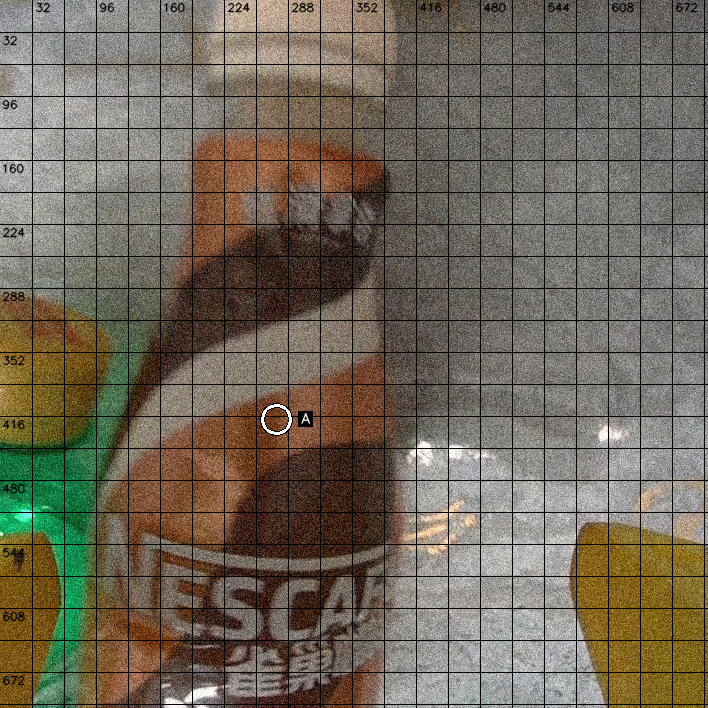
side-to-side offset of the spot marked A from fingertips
0.6 cm to the left
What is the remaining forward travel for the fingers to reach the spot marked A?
0.8 cm
